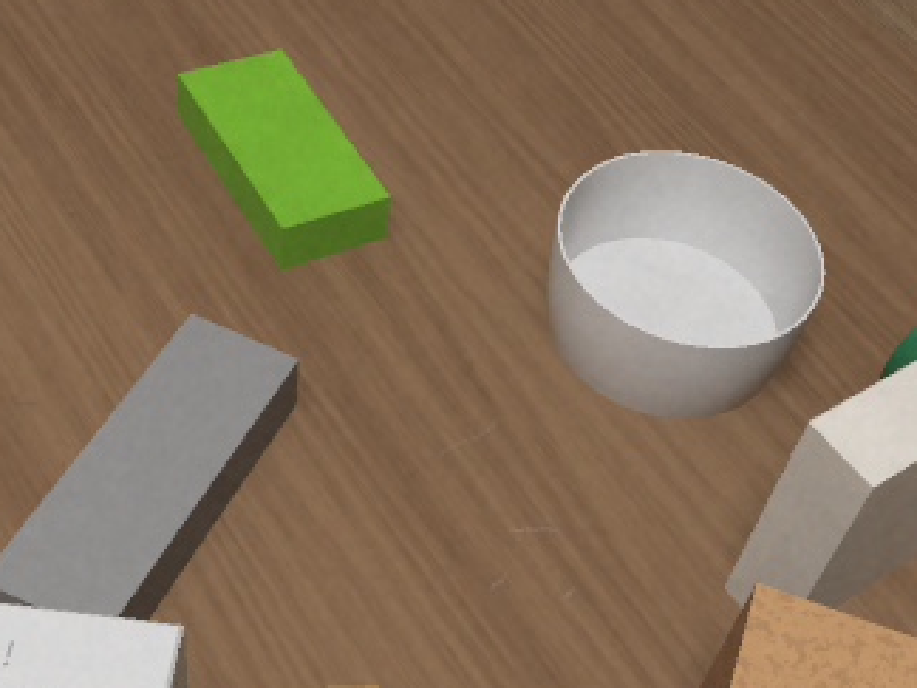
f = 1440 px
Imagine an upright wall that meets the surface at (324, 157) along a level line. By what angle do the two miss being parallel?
90°
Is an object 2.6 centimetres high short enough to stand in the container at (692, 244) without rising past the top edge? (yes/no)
Yes
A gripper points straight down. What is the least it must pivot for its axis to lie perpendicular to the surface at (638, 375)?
85°
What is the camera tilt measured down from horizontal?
48°
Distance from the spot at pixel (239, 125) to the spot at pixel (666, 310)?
16.0 centimetres
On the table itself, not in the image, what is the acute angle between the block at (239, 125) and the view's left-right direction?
60°
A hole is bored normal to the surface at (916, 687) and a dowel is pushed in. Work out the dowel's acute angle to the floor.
90°
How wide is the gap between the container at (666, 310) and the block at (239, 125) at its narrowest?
5.7 centimetres
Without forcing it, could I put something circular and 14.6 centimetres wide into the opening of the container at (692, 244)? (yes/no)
No
